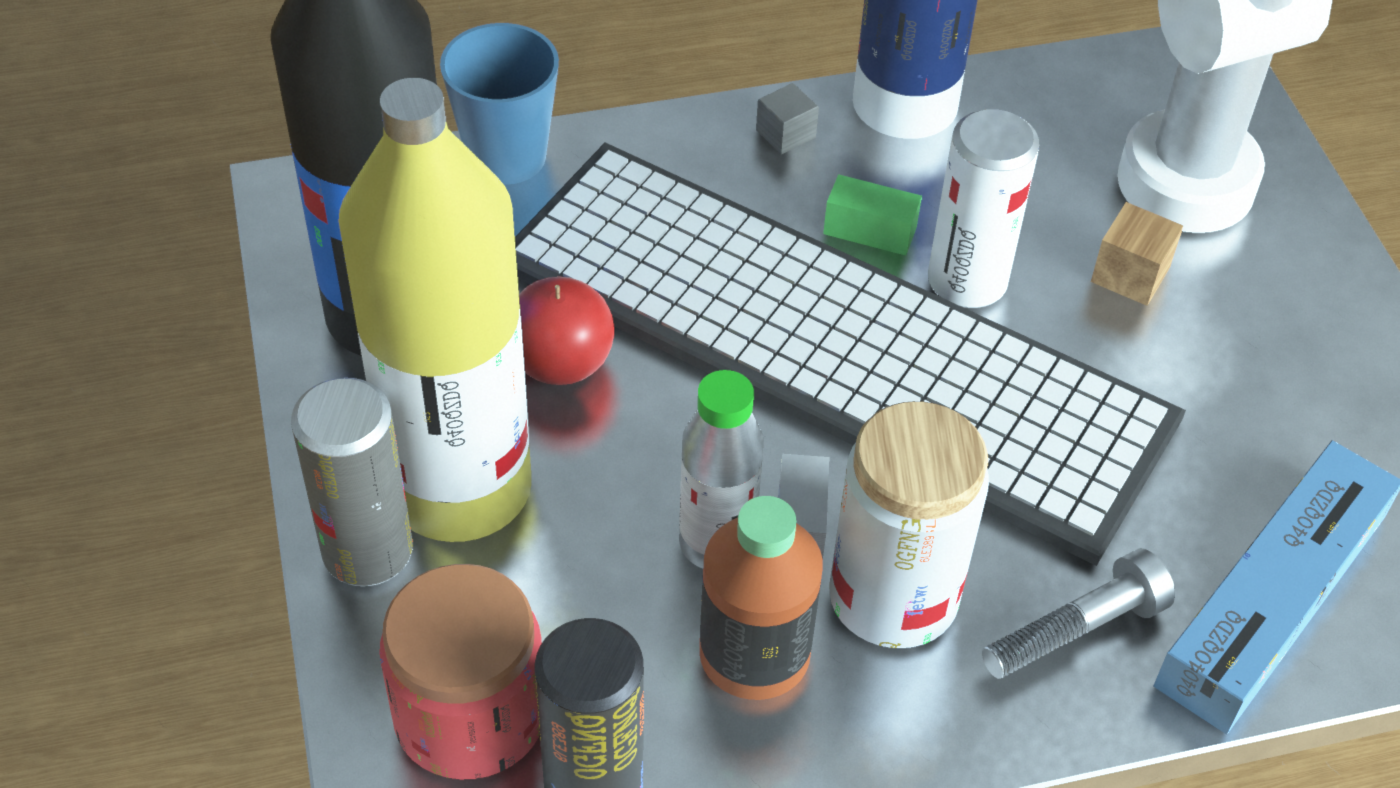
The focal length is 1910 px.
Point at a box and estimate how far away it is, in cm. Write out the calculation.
Location: (1276, 587)
Opposite edges: (1241, 557), (1315, 611)
Apparent size = √((1315 − 1241)² + (611 − 557)²) = 92 px
Actual size ≈ 5.0 cm
Distance = focal length × actual size ÷ apparent size = 1910 × 5.0 ÷ 92 = 103.8 cm
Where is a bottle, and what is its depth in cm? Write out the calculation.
Location: (759, 601)
Opposite edges: (702, 592), (817, 603)
Apparent size = √((817 − 702)² + (603 − 592)²) = 116 px
Actual size ≈ 6.1 cm
Distance = focal length × actual size ÷ apparent size = 1910 × 6.1 ÷ 116 = 100.4 cm
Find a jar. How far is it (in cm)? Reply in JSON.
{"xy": [462, 671], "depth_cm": 96.3}
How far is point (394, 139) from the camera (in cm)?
91.3
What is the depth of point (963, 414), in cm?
117.4
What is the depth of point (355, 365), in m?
1.207
